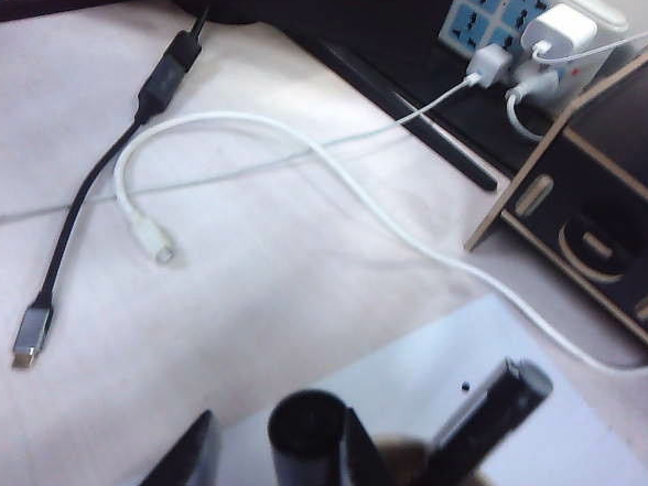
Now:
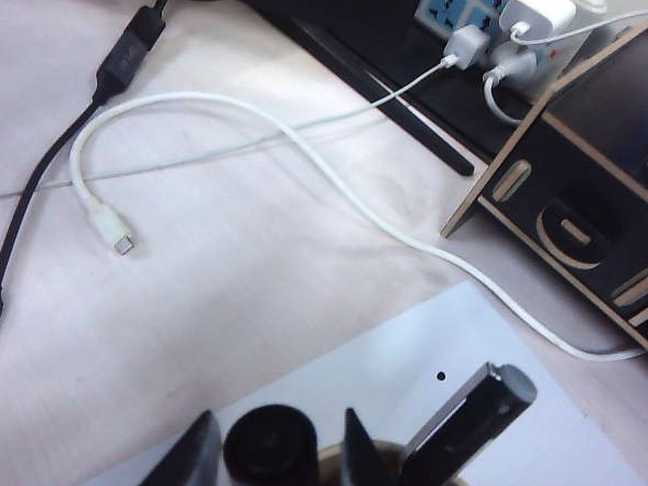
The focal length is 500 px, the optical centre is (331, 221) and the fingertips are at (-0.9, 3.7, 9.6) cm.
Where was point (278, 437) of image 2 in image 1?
[315, 417]
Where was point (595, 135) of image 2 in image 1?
[616, 150]
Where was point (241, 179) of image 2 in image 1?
[273, 194]
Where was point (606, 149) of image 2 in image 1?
[627, 164]
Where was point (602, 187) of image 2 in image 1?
[623, 201]
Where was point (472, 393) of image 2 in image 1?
[492, 387]
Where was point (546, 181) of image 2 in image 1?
[568, 195]
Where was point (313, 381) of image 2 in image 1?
[340, 389]
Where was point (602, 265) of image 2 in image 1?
[624, 277]
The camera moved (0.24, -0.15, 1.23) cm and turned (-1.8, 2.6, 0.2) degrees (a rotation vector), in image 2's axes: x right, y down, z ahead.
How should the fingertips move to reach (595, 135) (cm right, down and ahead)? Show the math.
Same point in image 1: (616, 150)
Lens distortion: small
With the camera's turn undone = (616, 150) rotated by (1.8, -2.6, -0.2) degrees = (588, 135)
Shift in x = 588 − 595 = -7 px, too small to triangulate
Depth by eye ≈ 24.2 cm
Right of the camera = (x − centre x) × depth ÷ focal length = (595 − 331) × 24.2 ÷ 500 = 12.8 cm
Down from the camera = (y − centre y) × depth ÷ focal length = (135 − 221) × 24.2 ÷ 500 = -4.2 cm
Offset = (right, down, depth) − fingertips = (12.8, -4.2, 24.2) − (-0.9, 3.7, 9.6) = (13.7, -7.9, 14.6) cm
Would closing now pinch that exact spot? no
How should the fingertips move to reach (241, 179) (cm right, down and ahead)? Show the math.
Same point in image 1: (273, 194)
Lens distortion: small
With the camera's turn undone = (273, 194) rotated by (1.8, -2.6, -0.2) degrees = (250, 178)
Shift in x = 250 − 241 = 9 px, too small to triangulate
Depth by eye ≈ 31.3 cm
Right of the camera = (x − centre x) × depth ÷ focal length = (241 − 331) × 31.3 ÷ 500 = -5.6 cm
Down from the camera = (y − centre y) × depth ÷ focal length = (179 − 221) × 31.3 ÷ 500 = -2.6 cm
Offset = (right, down, depth) − fingertips = (-5.6, -2.6, 31.3) − (-0.9, 3.7, 9.6) = (-4.7, -6.3, 21.7) cm
Would closing now pinch that exact spot? no
